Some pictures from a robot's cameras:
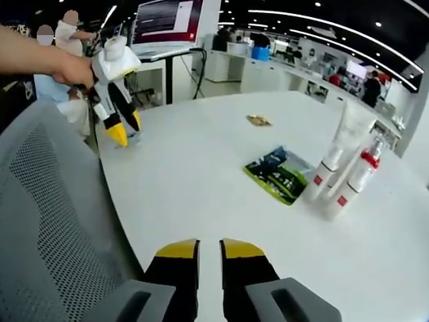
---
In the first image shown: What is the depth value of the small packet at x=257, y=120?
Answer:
51.7 cm
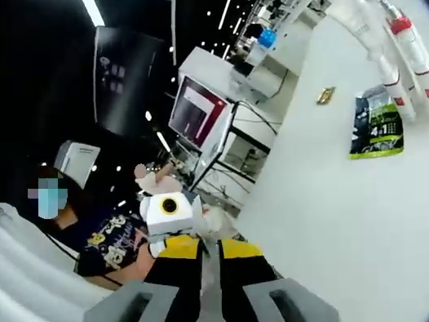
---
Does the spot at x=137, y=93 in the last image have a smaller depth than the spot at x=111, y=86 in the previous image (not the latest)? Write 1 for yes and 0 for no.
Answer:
0
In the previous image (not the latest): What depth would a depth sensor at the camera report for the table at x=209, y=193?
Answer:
27.3 cm
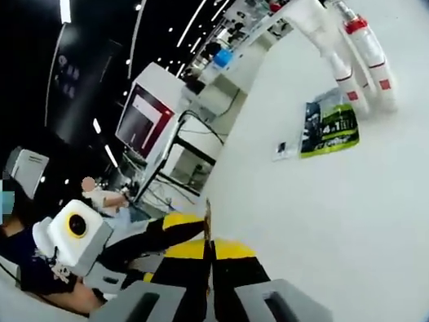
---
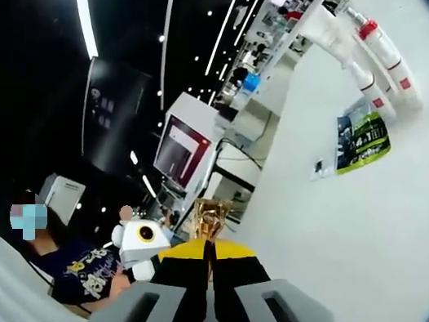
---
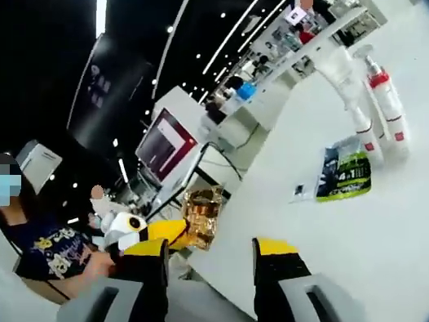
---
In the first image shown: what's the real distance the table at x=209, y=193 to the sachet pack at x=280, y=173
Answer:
15.4 cm
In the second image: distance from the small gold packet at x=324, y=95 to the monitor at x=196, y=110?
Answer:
53.8 cm
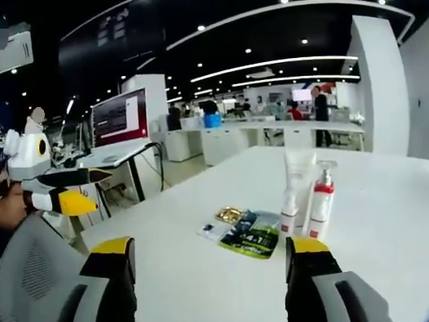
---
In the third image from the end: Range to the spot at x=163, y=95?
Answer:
416.2 cm
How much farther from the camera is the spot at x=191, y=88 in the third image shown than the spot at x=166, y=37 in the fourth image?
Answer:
120.2 cm
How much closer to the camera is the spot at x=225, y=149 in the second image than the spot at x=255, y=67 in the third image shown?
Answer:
56.0 cm
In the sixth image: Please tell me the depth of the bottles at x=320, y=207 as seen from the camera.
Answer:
23.9 cm
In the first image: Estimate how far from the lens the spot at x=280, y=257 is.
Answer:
19.4 cm
